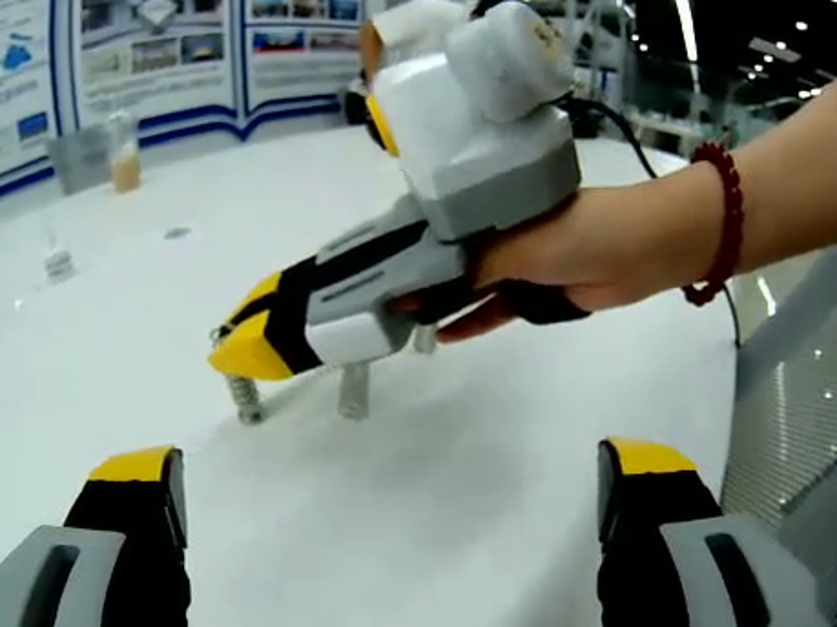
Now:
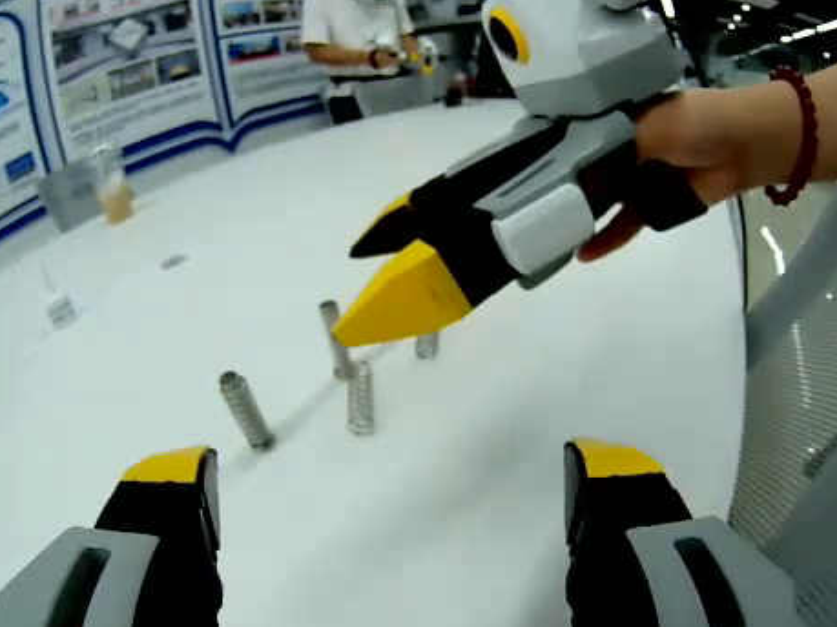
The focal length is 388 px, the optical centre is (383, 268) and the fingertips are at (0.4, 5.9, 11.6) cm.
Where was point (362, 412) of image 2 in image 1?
[355, 395]
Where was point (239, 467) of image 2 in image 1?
[224, 438]
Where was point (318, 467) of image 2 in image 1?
[305, 444]
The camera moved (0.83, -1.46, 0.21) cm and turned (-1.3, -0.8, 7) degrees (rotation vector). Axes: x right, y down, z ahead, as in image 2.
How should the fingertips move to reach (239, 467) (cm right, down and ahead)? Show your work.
Same point in image 1: (224, 438)
Lens distortion: too large to triangulate
Depth by eye ≈ 19.6 cm
Right of the camera ≈ -8.5 cm
Down from the camera ≈ 11.8 cm
From the fingertips = (right, down, depth) − fingertips = (-8.5, 11.8, 19.6) − (0.4, 5.9, 11.6) = (-8.9, 5.9, 8.0) cm
Would the fingertips close on that exact spot? no
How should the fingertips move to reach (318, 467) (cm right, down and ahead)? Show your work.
Same point in image 1: (305, 444)
Lens distortion: too large to triangulate
Depth by eye ≈ 19.4 cm
Right of the camera ≈ -3.7 cm
Down from the camera ≈ 11.1 cm
From the fingertips = (right, down, depth) − fingertips = (-3.7, 11.1, 19.4) − (0.4, 5.9, 11.6) = (-4.1, 5.2, 7.8) cm
Would the fingertips close on that exact spot? no
